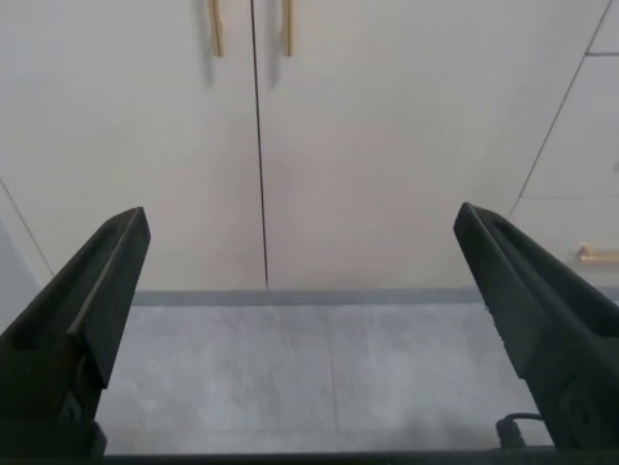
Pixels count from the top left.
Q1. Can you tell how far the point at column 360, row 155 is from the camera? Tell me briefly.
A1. 60.3 cm or so.

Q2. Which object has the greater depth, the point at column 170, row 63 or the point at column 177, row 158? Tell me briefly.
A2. The point at column 177, row 158, I'd say.

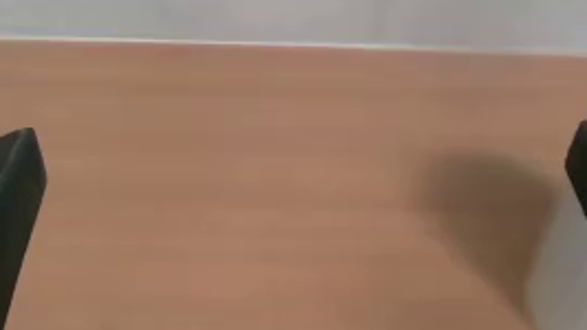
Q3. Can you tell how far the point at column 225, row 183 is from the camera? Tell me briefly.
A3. 67.3 cm or so.

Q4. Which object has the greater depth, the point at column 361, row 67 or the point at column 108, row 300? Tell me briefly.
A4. The point at column 361, row 67, I'd say.

